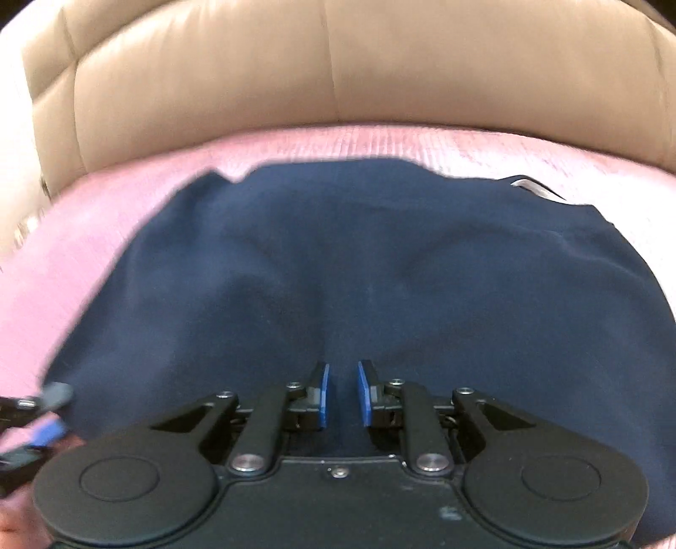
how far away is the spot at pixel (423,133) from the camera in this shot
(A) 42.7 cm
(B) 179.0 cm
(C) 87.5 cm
A
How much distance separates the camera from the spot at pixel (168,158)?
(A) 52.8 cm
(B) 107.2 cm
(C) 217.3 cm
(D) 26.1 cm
A
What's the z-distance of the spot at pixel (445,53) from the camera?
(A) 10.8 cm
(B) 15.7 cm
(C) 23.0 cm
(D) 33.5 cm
D
